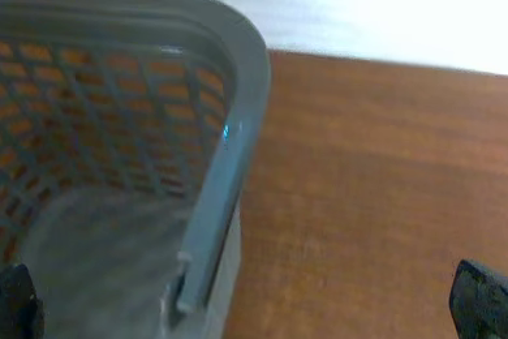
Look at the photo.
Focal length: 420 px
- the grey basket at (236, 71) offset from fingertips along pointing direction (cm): 14
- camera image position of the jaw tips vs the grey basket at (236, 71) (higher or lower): lower
